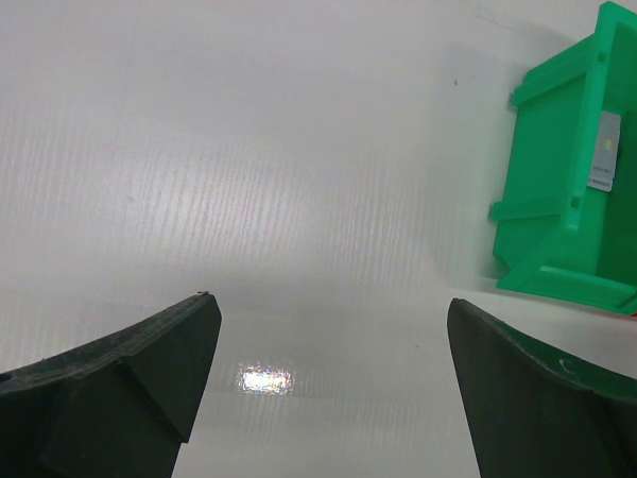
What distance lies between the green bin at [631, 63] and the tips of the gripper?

I estimate 11.5 inches.

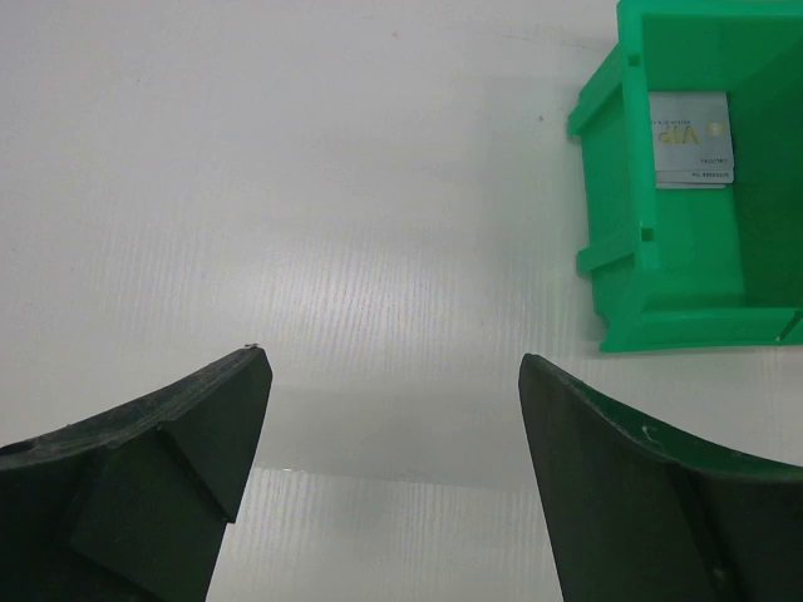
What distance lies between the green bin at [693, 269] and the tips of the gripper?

I estimate 9.8 inches.

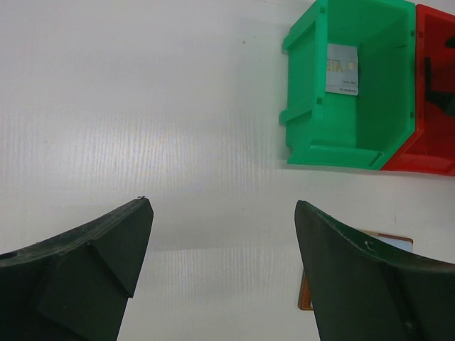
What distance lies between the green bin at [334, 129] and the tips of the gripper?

I estimate 9.8 inches.

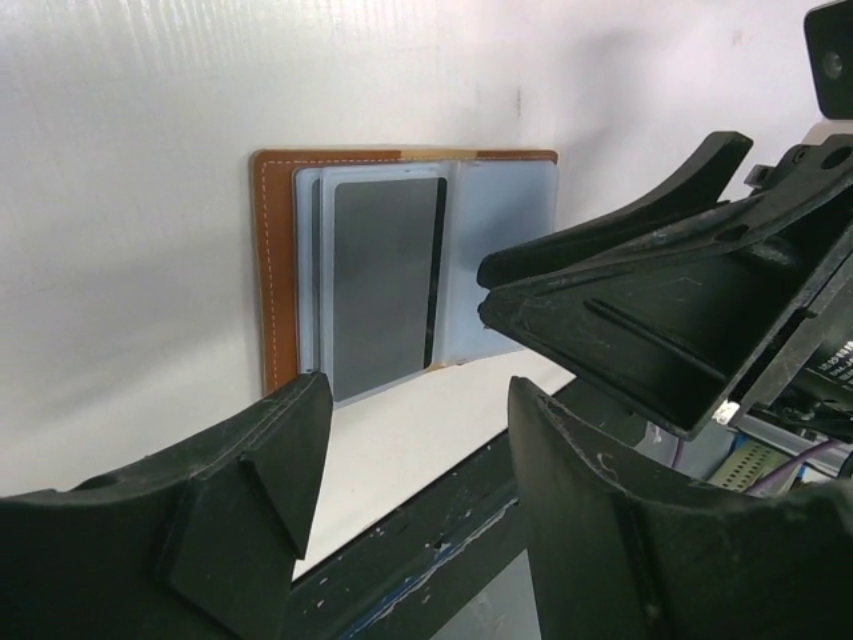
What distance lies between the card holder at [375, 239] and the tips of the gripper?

I estimate 2.8 inches.

